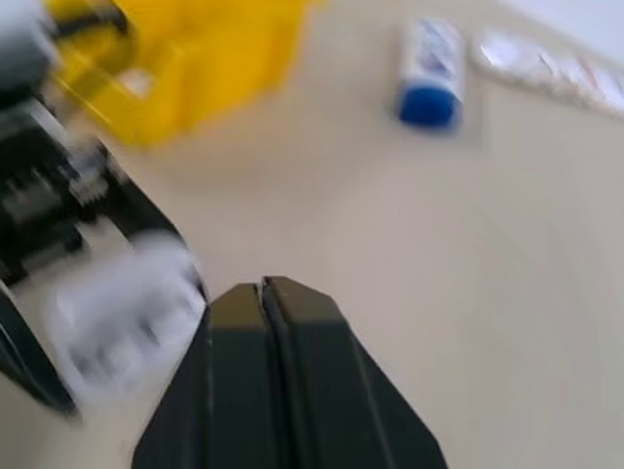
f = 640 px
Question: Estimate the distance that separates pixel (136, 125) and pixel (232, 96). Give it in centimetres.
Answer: The distance is about 8.9 cm.

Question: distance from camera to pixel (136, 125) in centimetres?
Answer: Looks like 38.1 cm.

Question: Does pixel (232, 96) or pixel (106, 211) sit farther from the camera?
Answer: Pixel (232, 96), I'd say.

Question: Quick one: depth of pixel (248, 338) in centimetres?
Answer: The depth is 7.4 cm.

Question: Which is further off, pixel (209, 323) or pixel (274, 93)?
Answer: Probably pixel (274, 93).

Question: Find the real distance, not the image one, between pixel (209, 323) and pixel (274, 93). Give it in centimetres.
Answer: I get 43.3 cm.

